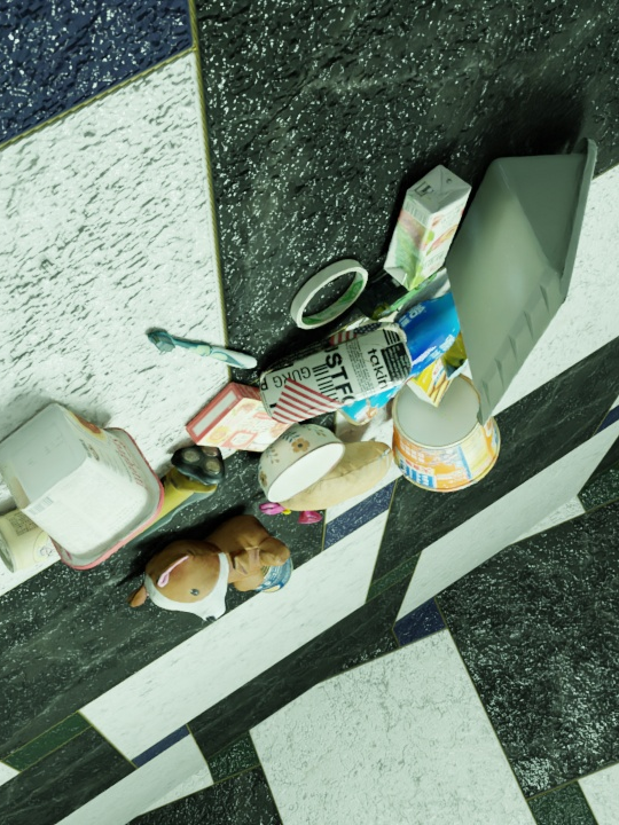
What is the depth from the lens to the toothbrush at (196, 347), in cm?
99.7
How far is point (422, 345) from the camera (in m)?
1.19
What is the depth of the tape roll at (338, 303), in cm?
105.0
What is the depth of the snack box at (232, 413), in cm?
116.6
